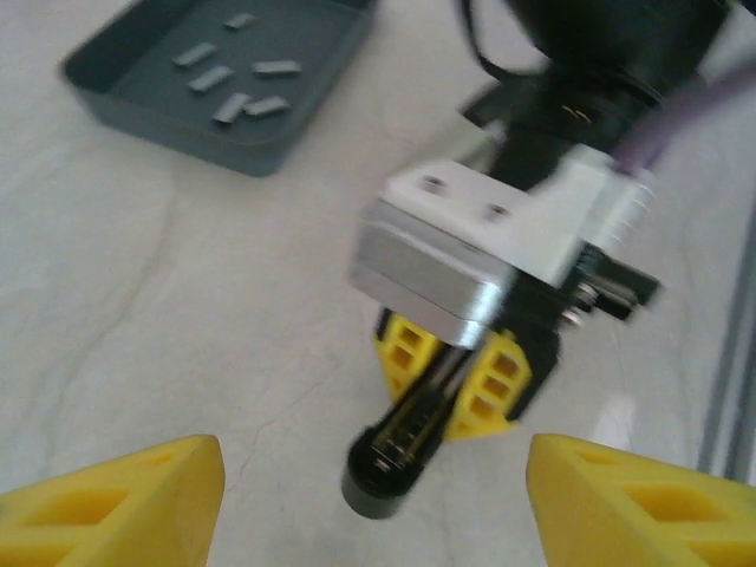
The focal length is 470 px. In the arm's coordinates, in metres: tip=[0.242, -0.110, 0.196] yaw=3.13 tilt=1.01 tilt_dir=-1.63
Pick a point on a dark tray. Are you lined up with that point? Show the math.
Dark tray: at (177, 128)
Where the gripper would land if lowered vertically: (355, 508)
Error right in the image ≈ -0.132 m
Error up in the image ≈ 0.256 m
Image right, in the arm's axes = (cos(yaw), sin(yaw)) = (cos(3.13), sin(3.13)) = (-1.000, 0.012)
Image up, in the arm's axes = (-sin(yaw), cos(yaw)) = (-0.012, -1.000)
Move = error right * image right + error up * image up = -0.132 * (-1.000, 0.012) + 0.256 * (-0.012, -1.000) = (0.129, -0.258) m
Goal = tip + move = (0.242, -0.110) + (0.129, -0.258) = (0.371, -0.368) m
Length of the move = sqrt(0.129^2 + (-0.258)^2) = 0.288 m
Lined up (within 0.02 m)? 0.288 >= 0.02, so no
